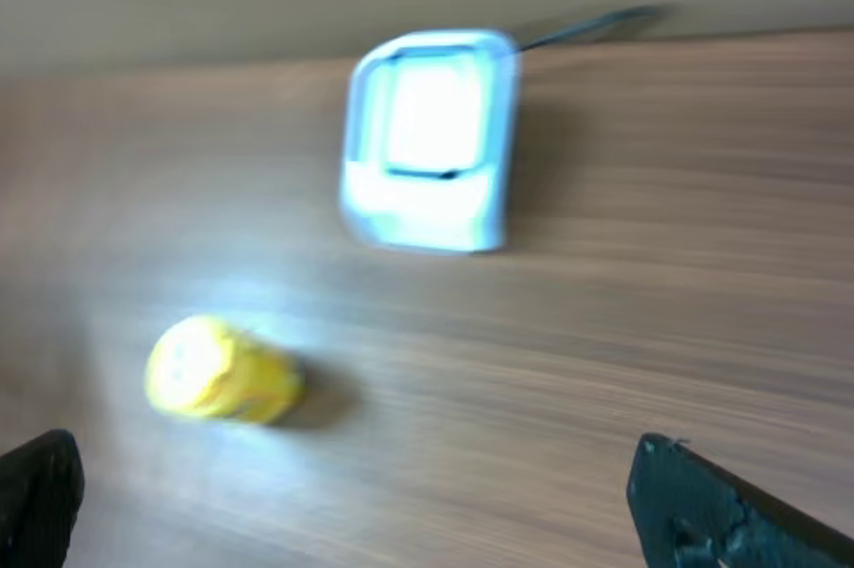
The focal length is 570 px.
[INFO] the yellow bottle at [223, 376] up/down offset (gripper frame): down 13.2 cm
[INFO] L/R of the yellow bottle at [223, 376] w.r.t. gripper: left
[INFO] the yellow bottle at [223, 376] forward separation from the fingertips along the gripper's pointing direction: 19.8 cm
